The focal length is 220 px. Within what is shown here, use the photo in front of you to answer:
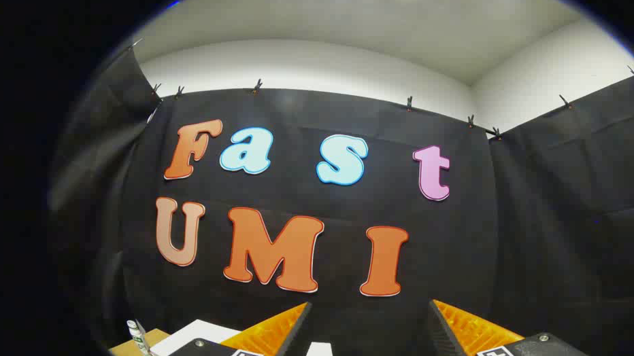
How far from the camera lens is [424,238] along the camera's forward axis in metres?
0.712

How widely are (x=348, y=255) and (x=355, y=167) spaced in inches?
14.64

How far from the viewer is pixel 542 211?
548mm

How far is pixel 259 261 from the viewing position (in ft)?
2.310

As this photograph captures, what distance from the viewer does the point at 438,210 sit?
0.755m

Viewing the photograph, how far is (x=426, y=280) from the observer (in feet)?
2.116

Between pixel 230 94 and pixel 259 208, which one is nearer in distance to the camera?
pixel 259 208

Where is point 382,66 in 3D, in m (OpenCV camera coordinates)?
(0.576, -1.364, 1.979)

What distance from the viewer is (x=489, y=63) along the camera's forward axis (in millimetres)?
1606

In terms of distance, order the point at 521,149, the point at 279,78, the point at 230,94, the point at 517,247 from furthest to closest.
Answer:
the point at 279,78, the point at 230,94, the point at 521,149, the point at 517,247

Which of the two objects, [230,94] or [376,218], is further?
[230,94]

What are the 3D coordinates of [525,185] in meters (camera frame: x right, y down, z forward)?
(0.910, -0.012, 0.674)

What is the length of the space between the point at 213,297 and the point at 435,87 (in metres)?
2.587

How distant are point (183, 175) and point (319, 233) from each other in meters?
0.660

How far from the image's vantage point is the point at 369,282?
659 mm

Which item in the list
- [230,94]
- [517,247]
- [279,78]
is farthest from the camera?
[279,78]

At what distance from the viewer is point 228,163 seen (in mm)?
862

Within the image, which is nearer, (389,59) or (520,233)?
(520,233)

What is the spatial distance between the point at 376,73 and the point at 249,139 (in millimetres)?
1646

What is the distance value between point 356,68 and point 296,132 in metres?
1.516

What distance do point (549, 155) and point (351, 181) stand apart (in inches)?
36.05

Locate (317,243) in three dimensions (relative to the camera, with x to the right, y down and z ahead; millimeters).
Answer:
(-5, 250, 720)

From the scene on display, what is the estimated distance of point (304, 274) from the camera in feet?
2.230
